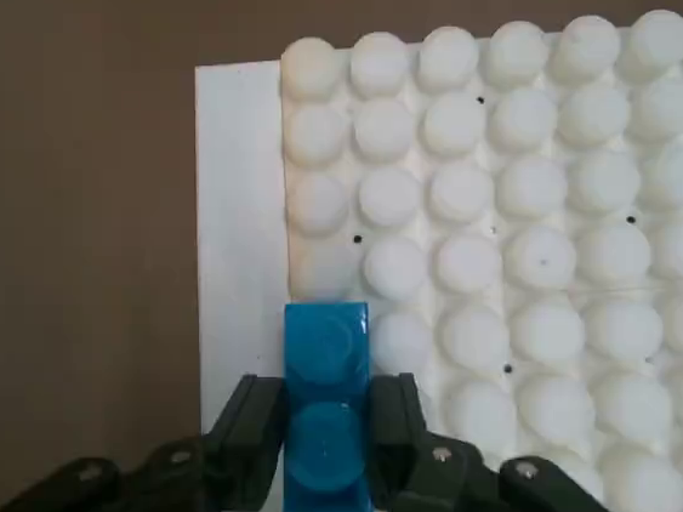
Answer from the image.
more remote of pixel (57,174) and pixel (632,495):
pixel (57,174)
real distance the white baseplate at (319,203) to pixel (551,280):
103 millimetres
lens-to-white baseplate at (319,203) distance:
205 millimetres
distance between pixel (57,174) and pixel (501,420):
242 millimetres
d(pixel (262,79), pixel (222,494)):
194 millimetres
